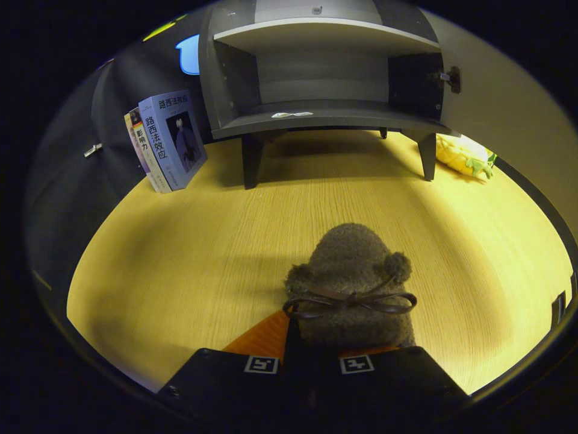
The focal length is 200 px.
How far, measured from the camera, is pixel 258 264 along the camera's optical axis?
0.210 meters

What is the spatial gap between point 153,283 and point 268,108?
407 mm

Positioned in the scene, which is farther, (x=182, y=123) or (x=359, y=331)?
(x=182, y=123)

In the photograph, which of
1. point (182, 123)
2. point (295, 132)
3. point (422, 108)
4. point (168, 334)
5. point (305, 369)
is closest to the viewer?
point (305, 369)

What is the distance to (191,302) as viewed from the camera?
0.587 ft

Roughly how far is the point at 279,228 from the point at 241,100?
0.973 feet

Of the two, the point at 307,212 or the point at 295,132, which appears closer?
the point at 307,212

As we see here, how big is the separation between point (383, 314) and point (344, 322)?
0.023 m

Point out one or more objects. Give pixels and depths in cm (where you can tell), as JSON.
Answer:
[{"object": "fuzzy brown shoe", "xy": [352, 283]}, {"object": "low shelf", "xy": [339, 116], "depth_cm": 22.6}, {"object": "shoe cabinet", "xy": [324, 72]}, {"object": "yellow toy", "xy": [465, 157], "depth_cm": 25.6}]

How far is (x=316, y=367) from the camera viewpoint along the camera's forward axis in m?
0.060

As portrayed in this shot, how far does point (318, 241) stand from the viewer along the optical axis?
0.735ft

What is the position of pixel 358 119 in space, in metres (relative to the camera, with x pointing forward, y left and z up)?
(0.220, -0.087, 0.151)

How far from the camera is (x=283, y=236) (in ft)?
0.775

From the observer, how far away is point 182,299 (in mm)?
182

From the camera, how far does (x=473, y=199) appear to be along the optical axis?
242mm

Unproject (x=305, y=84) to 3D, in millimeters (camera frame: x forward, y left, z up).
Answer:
(413, -29, 407)

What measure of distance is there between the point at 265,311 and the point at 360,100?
1.851ft

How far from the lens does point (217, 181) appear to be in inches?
14.64
